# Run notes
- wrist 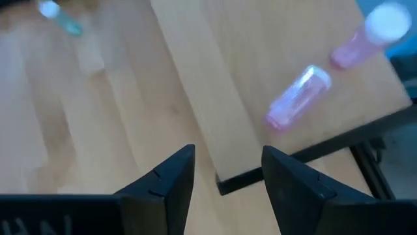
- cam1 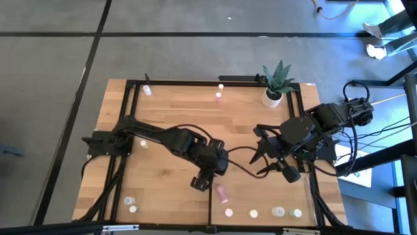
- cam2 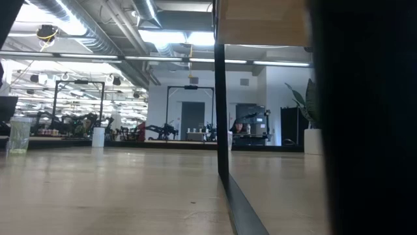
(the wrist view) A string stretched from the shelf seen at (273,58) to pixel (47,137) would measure 39 cm.
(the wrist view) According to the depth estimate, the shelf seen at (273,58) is 21 cm from the camera.
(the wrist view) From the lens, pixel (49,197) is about 4 cm away.
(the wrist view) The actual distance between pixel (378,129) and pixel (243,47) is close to 14 cm.
